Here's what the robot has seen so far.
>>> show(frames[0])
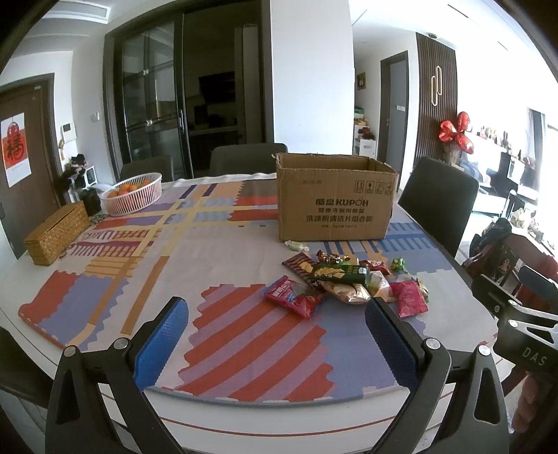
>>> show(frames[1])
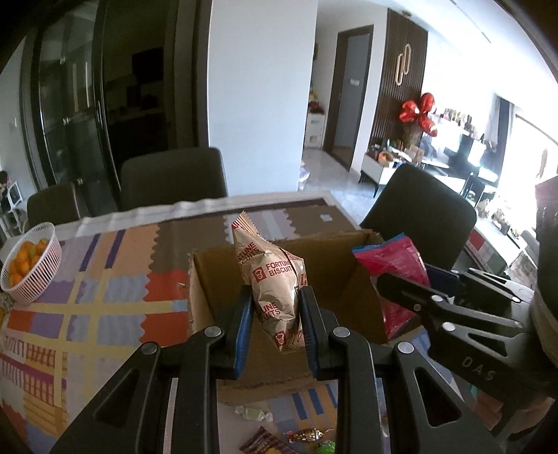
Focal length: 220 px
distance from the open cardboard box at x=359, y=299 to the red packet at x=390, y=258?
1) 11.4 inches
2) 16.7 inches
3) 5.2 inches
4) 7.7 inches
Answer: 4
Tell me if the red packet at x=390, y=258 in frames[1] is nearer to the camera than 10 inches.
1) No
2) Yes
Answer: 2
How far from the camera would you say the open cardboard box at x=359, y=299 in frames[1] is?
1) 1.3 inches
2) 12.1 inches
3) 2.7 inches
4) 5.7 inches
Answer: 2
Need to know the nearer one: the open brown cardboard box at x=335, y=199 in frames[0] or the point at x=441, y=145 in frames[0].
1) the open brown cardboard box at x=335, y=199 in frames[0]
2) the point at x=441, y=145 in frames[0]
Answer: 1
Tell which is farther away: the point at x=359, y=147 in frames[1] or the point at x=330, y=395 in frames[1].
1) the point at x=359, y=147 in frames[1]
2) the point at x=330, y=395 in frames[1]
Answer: 1
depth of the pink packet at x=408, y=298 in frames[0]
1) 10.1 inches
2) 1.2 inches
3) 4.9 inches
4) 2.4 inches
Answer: 1
